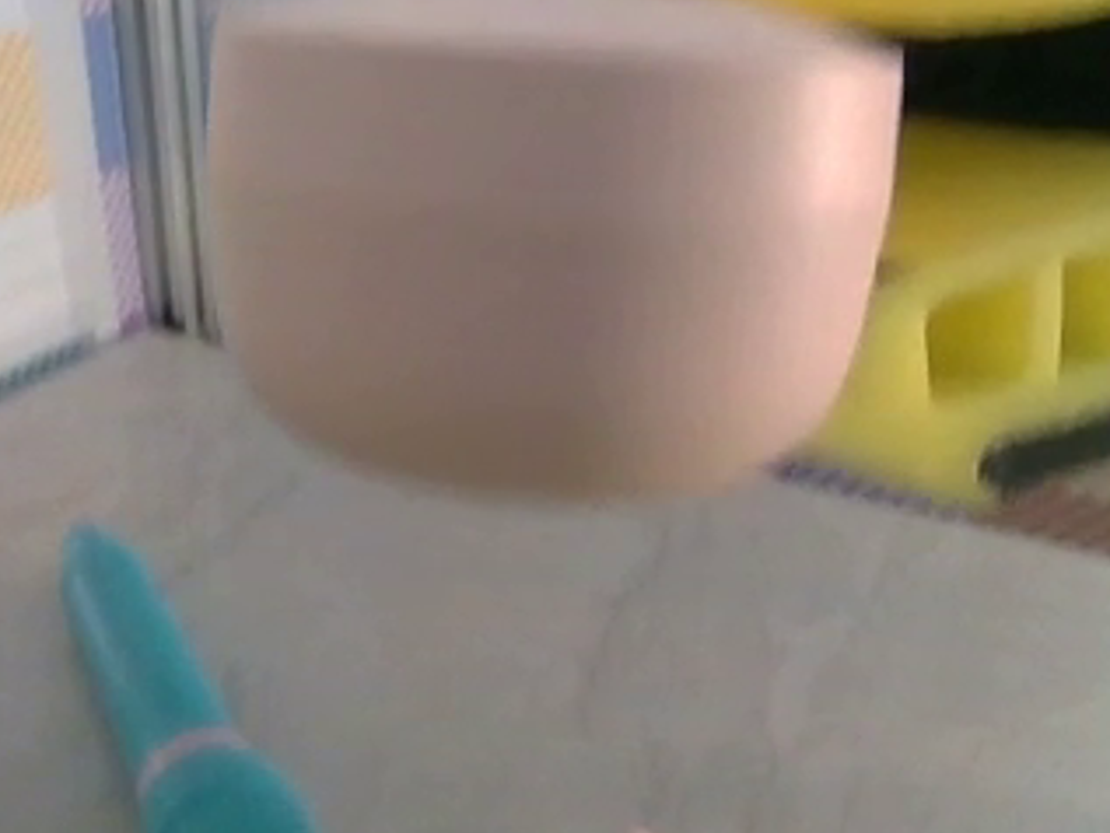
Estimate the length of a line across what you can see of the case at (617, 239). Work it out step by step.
Real span ≈ 3.9 cm
Opposite edges: (209, 213), (876, 257)
Span in pixels = √((876 - 209)² + (257 - 213)²) = 668 px
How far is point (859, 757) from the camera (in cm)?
44.6
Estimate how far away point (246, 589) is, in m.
0.538
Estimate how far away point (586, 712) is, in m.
0.470
